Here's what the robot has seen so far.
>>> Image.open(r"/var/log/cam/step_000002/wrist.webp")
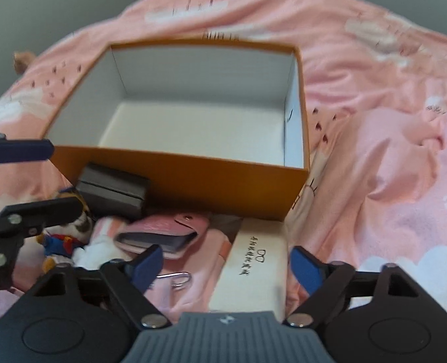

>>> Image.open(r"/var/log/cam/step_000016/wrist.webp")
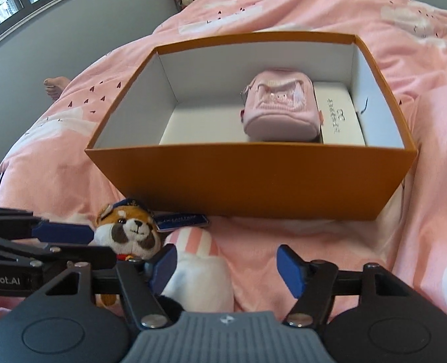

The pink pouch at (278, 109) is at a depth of 27 centimeters.
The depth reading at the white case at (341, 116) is 28 centimeters.
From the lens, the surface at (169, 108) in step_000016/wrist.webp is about 39 centimeters away.
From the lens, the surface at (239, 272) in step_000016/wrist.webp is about 22 centimeters away.
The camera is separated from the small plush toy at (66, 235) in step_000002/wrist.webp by 21 centimeters.
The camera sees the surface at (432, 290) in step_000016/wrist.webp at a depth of 13 centimeters.
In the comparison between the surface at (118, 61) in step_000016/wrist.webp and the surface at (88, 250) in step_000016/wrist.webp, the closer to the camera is the surface at (88, 250) in step_000016/wrist.webp.
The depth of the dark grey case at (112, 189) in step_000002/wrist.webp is 21 centimeters.
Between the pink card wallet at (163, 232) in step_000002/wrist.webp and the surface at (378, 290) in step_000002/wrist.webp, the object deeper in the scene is the pink card wallet at (163, 232) in step_000002/wrist.webp.
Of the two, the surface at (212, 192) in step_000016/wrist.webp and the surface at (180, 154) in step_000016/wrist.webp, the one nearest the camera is the surface at (180, 154) in step_000016/wrist.webp.
